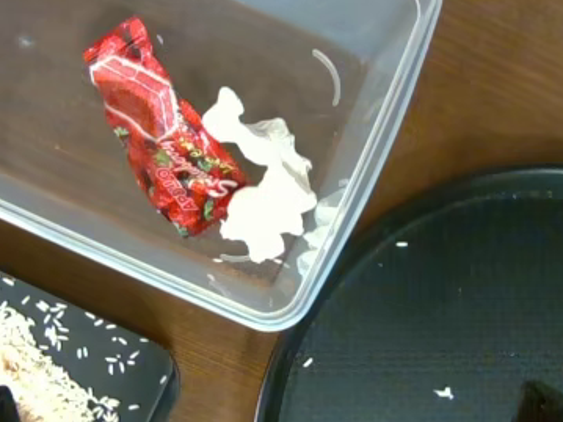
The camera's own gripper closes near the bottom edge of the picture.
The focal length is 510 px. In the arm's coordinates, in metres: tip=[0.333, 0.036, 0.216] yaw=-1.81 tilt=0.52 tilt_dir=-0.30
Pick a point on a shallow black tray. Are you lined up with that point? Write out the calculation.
Shallow black tray: at (549, 275)
Spot straight below the gripper: (257, 327)
Gap right in the picture ≈ 0.188 m
Gap up in the picture ≈ 0.022 m
Picture right, in the arm's axes = (cos(yaw), sin(yaw)) = (cos(-1.81), sin(-1.81)) = (-0.237, -0.972)
Picture up, in the arm's axes = (-sin(yaw), cos(yaw)) = (0.972, -0.237)
Move = gap right · picture right + gap up · picture up = 0.188 · (-0.237, -0.972) + 0.022 · (0.972, -0.237) = (-0.023, -0.188) m
Goal = tip + move = (0.333, 0.036) + (-0.023, -0.188) = (0.310, -0.152) m
Length of the move = √((-0.023)² + (-0.188)²) = 0.189 m
Lined up (within 0.02 m)? 0.189 ≥ 0.02, so no
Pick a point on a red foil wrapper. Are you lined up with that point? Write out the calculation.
Red foil wrapper: at (187, 173)
Spot straight below the gripper: (257, 327)
Gap right in the picture ≈ -0.043 m
Gap up in the picture ≈ 0.083 m
Picture right, in the arm's axes = (cos(yaw), sin(yaw)) = (cos(-1.81), sin(-1.81)) = (-0.237, -0.972)
Picture up, in the arm's axes = (-sin(yaw), cos(yaw)) = (0.972, -0.237)
Move = gap right · picture right + gap up · picture up = -0.043 · (-0.237, -0.972) + 0.083 · (0.972, -0.237) = (0.091, 0.022) m
Goal = tip + move = (0.333, 0.036) + (0.091, 0.022) = (0.424, 0.058) m
Length of the move = √(0.091² + 0.022²) = 0.094 m
Lined up (within 0.02 m)? 0.094 ≥ 0.02, so no
